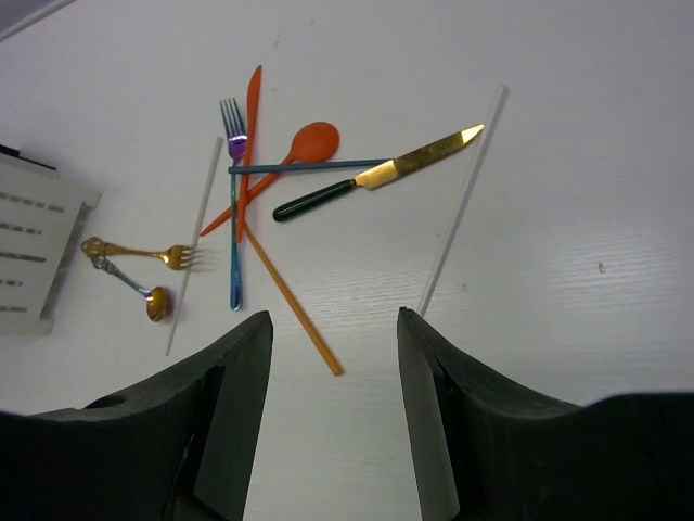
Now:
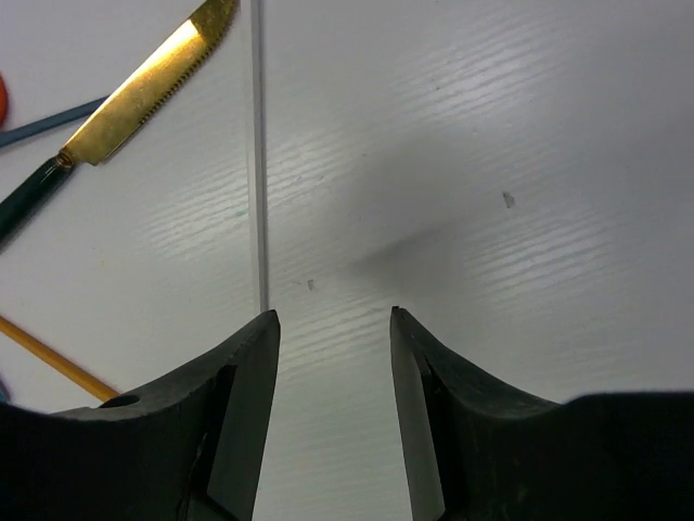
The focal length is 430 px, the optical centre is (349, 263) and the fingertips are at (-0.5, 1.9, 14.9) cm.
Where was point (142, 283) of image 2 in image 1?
[362, 260]
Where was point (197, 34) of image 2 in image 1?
[460, 139]
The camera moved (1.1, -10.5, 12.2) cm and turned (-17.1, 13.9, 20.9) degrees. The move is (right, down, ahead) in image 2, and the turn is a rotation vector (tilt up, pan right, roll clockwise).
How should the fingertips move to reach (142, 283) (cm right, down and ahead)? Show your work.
Same point in image 1: (362, 260)
Lens distortion: small
Without the rotation = (362, 260) rotated by (17.1, -13.9, -20.9) degrees = (229, 143)
Shift in y = 143 − 283 = -140 px
Pixels from centre = 143 − 263 = -120 px
Depth = (focal length × move down − pixels from centre × move ahead) / shift = (430 × (-10.5) − (-120) × 12.2) / (-140) = (-4515 − (-1464)) / (-140) = -3051 / (-140) = 21.8 cm
Right of the camera = (x − centre x) × depth / focal length = (142 − 349) × 21.8 / 430 = -10.5 cm
Down from the camera = (y − centre y) × depth / focal length = (283 − 263) × 21.8 / 430 = 1.0 cm
From the fingertips = (right, down, depth) − fingertips = (-10.5, 1.0, 21.8) − (-0.5, 1.9, 14.9) = (-10.0, -0.9, 6.9) cm
Between the fingers? no
